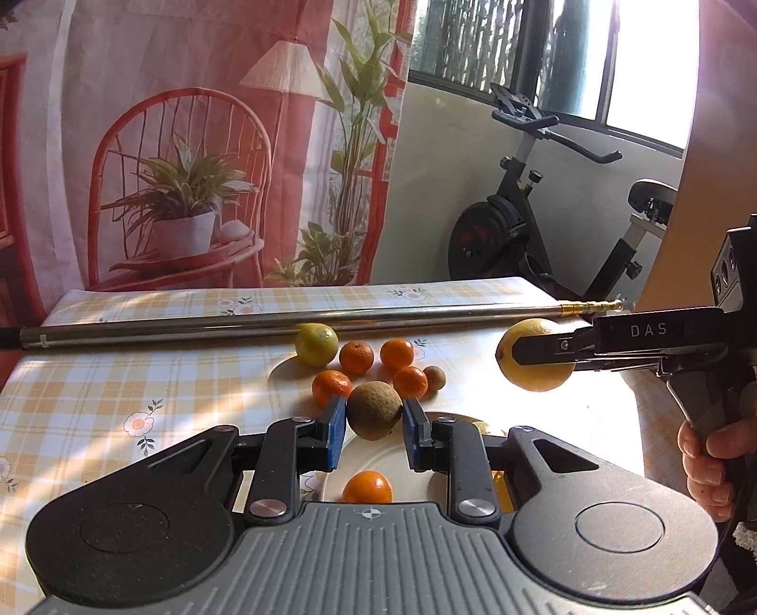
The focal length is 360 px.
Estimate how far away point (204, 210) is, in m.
0.625
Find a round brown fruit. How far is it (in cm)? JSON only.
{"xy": [374, 410], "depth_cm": 13.5}
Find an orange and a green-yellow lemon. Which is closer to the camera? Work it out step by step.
Orange: at (368, 487), depth ~ 22.3 cm
Green-yellow lemon: at (316, 344), depth ~ 36.9 cm
Compare the depths: 22.3 < 36.9
Closer: orange
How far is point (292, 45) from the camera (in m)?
0.576
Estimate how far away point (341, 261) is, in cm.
107.9
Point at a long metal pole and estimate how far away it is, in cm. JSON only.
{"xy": [284, 322], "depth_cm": 41.2}
